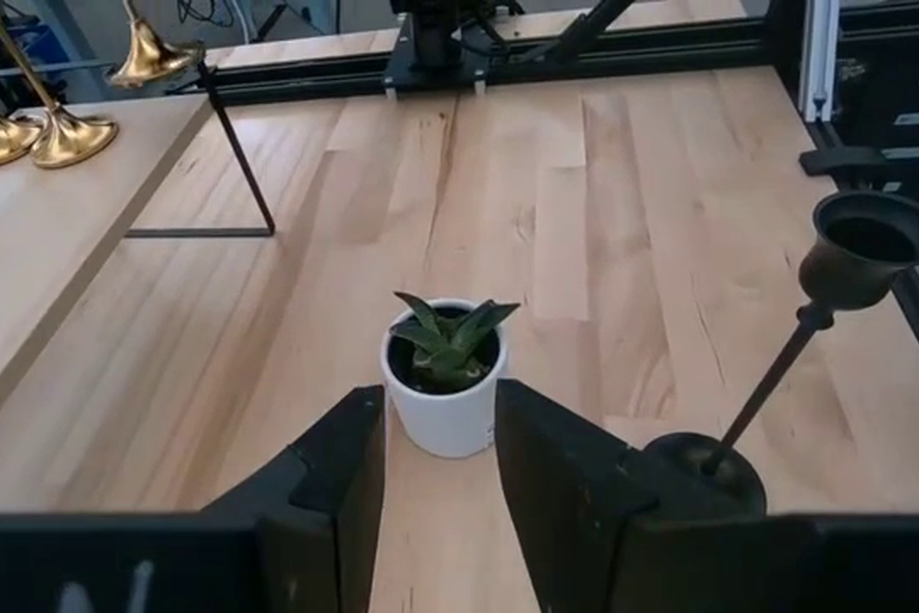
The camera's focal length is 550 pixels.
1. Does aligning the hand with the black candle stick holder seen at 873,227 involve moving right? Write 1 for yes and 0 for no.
1
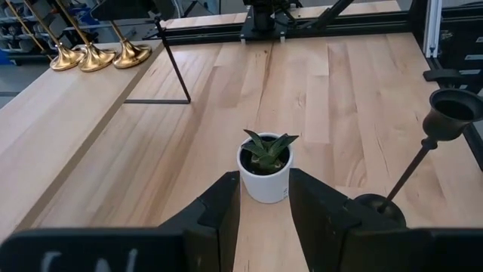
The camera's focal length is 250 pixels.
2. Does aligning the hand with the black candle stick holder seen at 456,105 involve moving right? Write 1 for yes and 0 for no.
1
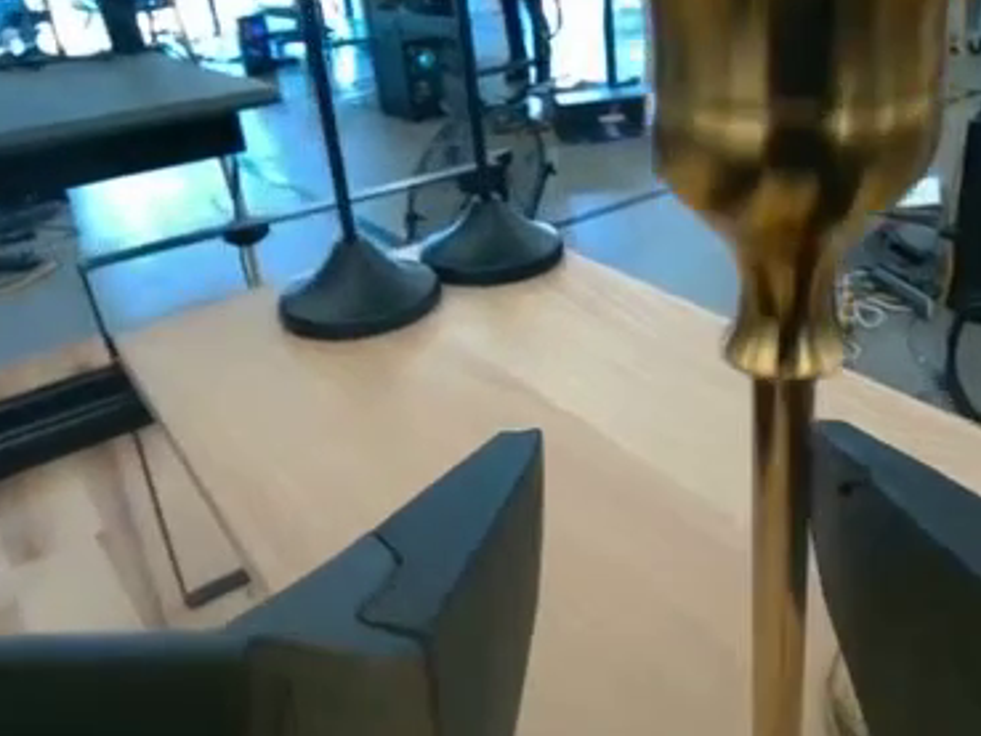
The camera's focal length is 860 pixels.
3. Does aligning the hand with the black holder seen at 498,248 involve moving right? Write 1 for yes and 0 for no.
0
